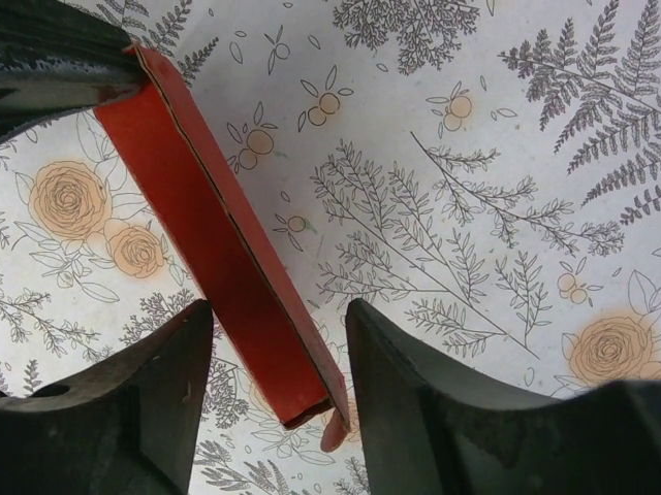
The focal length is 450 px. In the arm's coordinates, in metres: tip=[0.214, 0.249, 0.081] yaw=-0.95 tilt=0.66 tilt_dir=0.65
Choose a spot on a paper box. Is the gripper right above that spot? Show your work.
Paper box: at (226, 258)
Spot straight below the gripper: (278, 307)
Gap right in the image ≈ -0.016 m
Gap up in the image ≈ 0.019 m
Image right, in the arm's axes = (cos(yaw), sin(yaw)) = (cos(-0.95), sin(-0.95)) = (0.582, -0.813)
Image up, in the arm's axes = (-sin(yaw), cos(yaw)) = (0.813, 0.582)
Move = gap right × image right + gap up × image up = -0.016 × (0.582, -0.813) + 0.019 × (0.813, 0.582) = (0.006, 0.024) m
Goal = tip + move = (0.214, 0.249) + (0.006, 0.024) = (0.220, 0.273) m
Distance to move = √(0.006² + 0.024²) = 0.025 m
Lined up (within 0.02 m)? 0.025 ≥ 0.02, so no
